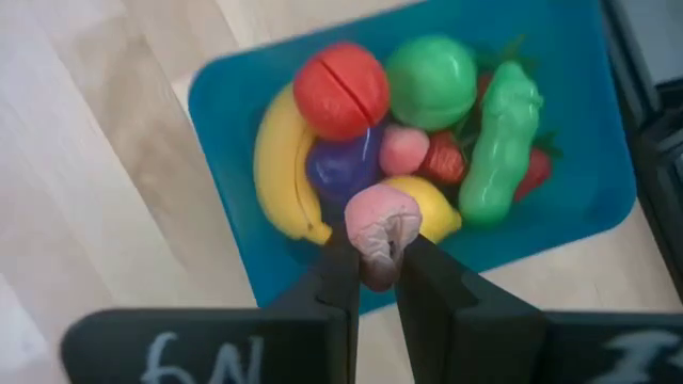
How wide is the red strawberry seen at (442, 166), for grasping purposes (centimeters)? 2.1
Could you work out the distance between the red strawberry seen at (442, 166) and the yellow banana seen at (288, 198) (centimeters)? 8.7
